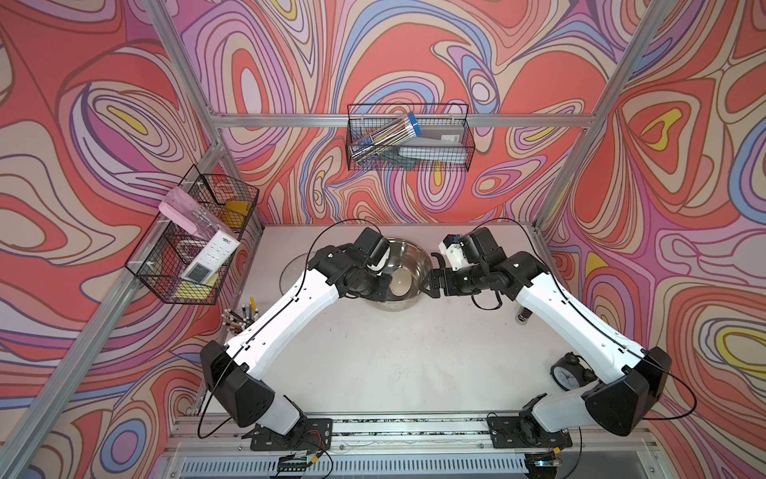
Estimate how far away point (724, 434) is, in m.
0.584
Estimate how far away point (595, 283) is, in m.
0.929
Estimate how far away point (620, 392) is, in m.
0.402
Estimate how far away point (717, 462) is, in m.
0.599
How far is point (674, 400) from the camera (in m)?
0.685
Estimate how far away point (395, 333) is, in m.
0.935
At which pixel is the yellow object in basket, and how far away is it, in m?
(233, 212), 0.792 m
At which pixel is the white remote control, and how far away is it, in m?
(217, 250), 0.693 m
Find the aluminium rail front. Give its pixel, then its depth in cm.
(451, 447), 74.1 cm
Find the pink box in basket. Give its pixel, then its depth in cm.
(182, 206), 68.5 cm
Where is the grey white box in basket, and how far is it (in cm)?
(444, 143), 90.0 cm
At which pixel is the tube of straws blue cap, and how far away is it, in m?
(406, 128), 0.788 m
